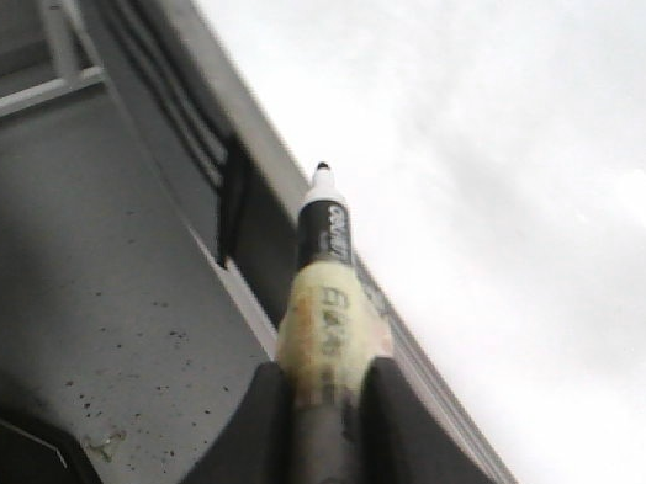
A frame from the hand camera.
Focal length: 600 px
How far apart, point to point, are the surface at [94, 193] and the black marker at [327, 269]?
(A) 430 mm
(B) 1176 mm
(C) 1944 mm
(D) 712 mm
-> (B) 1176 mm
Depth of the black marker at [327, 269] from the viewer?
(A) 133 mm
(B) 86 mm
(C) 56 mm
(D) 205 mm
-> (A) 133 mm
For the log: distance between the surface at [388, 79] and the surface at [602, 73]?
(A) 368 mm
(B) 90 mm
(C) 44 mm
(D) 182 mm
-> (B) 90 mm
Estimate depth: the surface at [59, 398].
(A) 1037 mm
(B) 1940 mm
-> (A) 1037 mm
